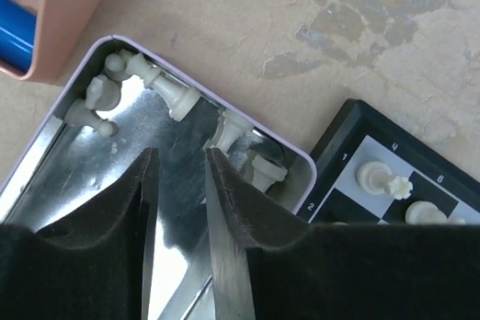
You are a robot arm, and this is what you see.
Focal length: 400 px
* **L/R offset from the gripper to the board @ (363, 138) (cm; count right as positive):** +9.6
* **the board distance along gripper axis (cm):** 4.1
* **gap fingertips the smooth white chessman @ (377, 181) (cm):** 11.4
